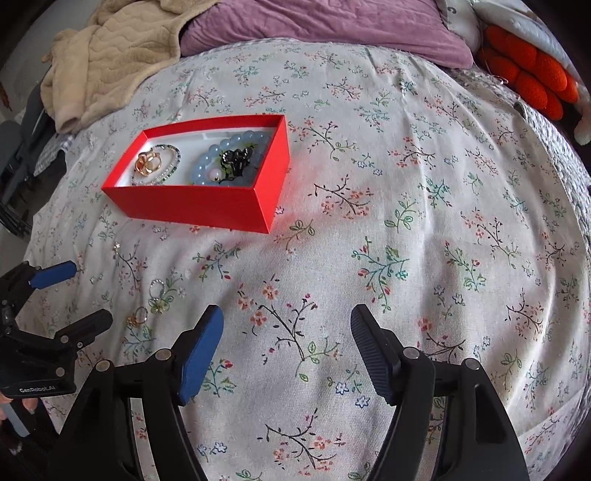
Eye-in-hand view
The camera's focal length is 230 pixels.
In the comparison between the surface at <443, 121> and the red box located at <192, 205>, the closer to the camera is the red box located at <192, 205>.
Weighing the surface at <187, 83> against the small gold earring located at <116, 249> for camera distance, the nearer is the small gold earring located at <116, 249>.
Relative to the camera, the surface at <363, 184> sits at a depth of 19.9 cm.
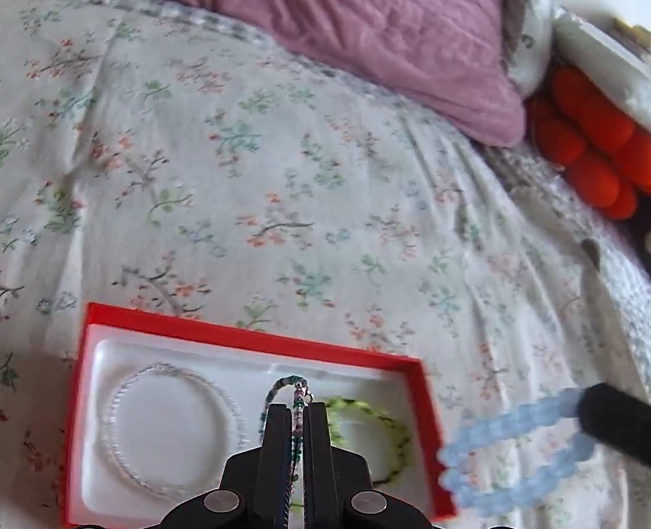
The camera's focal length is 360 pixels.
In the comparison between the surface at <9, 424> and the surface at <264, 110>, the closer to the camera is the surface at <9, 424>.
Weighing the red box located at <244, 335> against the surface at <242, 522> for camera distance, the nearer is the surface at <242, 522>.
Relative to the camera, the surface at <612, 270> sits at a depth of 51.1 cm.
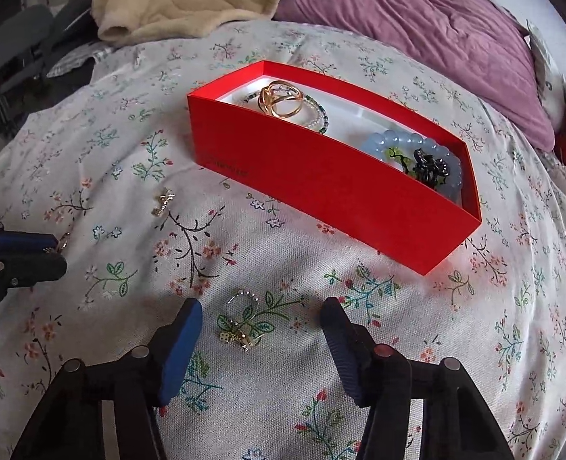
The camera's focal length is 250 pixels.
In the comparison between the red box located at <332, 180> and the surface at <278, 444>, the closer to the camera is the surface at <278, 444>.
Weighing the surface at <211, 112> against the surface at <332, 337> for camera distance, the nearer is the surface at <332, 337>.
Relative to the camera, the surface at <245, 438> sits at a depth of 8.0 cm.
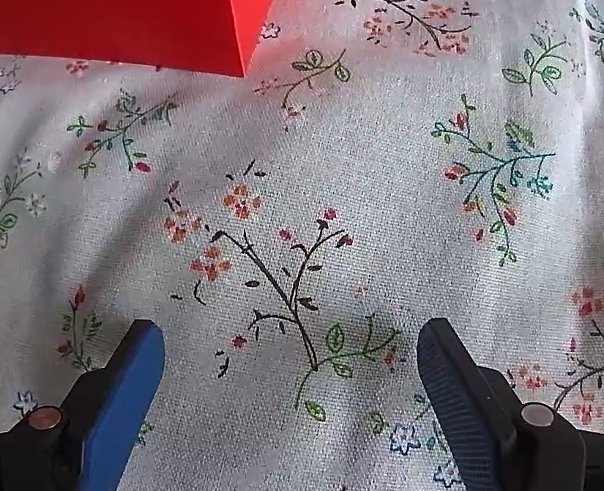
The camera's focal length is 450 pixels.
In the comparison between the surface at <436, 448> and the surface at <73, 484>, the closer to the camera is the surface at <73, 484>.
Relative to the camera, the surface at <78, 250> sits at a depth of 13.7 cm.
